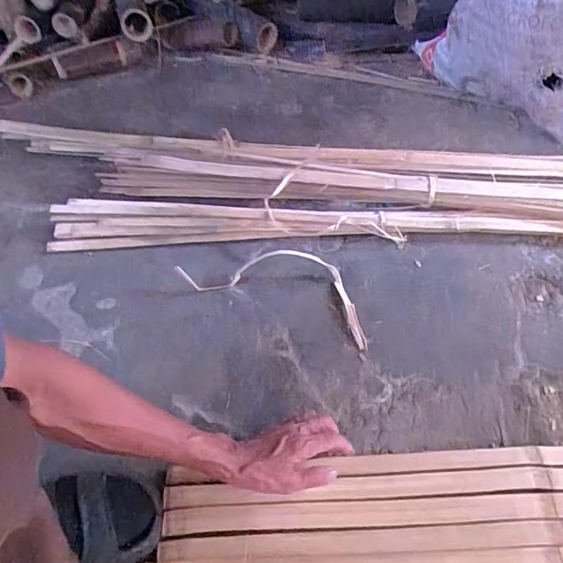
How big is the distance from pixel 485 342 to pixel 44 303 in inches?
27.73

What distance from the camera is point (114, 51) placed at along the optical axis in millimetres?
1293

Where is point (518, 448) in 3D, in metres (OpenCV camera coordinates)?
(0.300, 0.211, 0.601)

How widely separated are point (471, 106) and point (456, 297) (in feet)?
1.893

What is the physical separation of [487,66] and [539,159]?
0.272 meters

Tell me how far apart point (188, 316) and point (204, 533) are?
319 mm

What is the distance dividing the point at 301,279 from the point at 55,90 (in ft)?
3.113

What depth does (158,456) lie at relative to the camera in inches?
19.70

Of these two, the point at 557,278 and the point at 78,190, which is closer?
the point at 557,278

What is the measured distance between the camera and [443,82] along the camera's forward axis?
116.2 centimetres

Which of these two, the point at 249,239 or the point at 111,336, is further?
the point at 249,239

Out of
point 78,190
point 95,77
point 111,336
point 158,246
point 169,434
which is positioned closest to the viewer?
point 169,434

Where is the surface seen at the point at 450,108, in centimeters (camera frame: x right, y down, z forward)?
(39.8, -40.9, 112.1)

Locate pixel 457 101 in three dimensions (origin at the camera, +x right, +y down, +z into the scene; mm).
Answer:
(416, -425, 1121)

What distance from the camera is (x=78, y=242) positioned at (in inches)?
32.69

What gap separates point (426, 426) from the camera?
2.075ft

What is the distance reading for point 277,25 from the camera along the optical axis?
135.3 centimetres

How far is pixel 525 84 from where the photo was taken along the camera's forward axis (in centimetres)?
95.3

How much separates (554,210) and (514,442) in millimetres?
437

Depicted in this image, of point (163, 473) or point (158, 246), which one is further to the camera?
point (158, 246)

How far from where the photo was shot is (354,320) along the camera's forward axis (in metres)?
0.726

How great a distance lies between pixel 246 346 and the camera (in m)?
0.709

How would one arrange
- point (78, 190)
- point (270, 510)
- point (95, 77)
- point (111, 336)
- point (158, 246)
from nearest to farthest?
point (270, 510) < point (111, 336) < point (158, 246) < point (78, 190) < point (95, 77)
